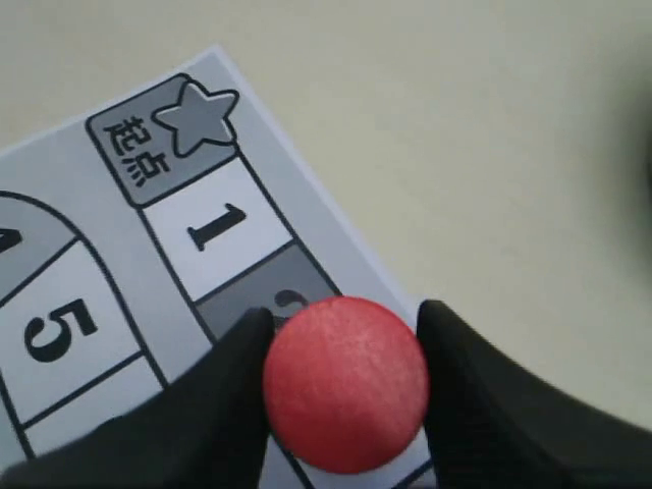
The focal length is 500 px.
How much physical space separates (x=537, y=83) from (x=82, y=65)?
0.207 m

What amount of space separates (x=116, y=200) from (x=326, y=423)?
0.142 meters

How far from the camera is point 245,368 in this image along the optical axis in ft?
0.290

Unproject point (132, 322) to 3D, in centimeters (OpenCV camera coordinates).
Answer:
(-6.9, 3.5, 18.1)

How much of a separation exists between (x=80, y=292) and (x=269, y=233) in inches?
2.82

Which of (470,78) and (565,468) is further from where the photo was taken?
(470,78)

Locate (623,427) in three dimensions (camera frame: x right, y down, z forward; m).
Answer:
(0.038, 0.026, 0.064)

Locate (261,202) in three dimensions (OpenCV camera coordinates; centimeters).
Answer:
(-2.6, -0.9, 20.1)

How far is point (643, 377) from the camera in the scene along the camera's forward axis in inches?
7.05

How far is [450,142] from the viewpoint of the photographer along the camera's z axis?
218 millimetres

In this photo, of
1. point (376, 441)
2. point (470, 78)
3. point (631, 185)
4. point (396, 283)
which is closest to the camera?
point (376, 441)

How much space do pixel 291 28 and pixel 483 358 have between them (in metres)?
0.197

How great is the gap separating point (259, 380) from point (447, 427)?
0.037 metres

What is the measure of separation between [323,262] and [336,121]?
0.066 metres

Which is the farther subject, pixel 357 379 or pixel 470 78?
pixel 470 78

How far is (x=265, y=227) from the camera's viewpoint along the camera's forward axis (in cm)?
19.7

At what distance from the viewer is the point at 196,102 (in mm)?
220

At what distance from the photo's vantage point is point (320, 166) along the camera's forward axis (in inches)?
8.25

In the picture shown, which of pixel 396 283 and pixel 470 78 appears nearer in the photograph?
pixel 396 283

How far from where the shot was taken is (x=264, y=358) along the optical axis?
4.05 inches

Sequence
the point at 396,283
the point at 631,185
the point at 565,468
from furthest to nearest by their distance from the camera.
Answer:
the point at 631,185 > the point at 396,283 > the point at 565,468

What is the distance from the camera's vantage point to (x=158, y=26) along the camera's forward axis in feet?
0.780

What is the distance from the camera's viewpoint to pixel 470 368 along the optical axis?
84 mm
